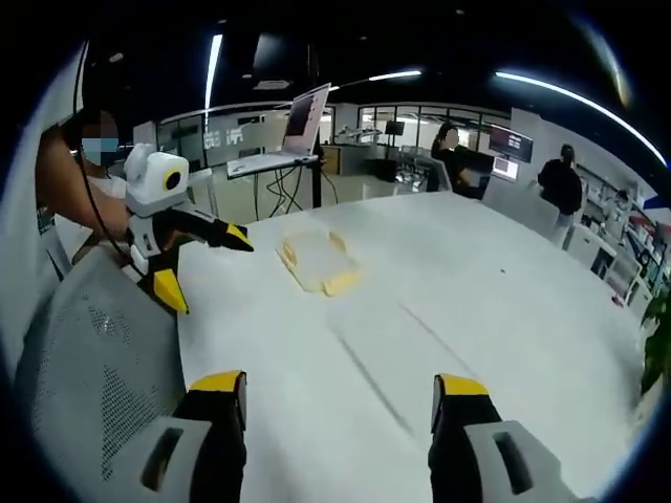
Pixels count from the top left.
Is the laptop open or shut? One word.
Open

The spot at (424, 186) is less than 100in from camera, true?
Nope.

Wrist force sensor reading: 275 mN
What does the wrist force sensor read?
The wrist force sensor reads 275 mN.

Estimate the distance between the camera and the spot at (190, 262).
15.4in.

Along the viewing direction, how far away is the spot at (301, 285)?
13.4in.

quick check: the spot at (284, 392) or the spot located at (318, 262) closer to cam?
The spot at (284, 392).

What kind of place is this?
An office or lab space

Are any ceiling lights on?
Yes, several ceiling lights are on.

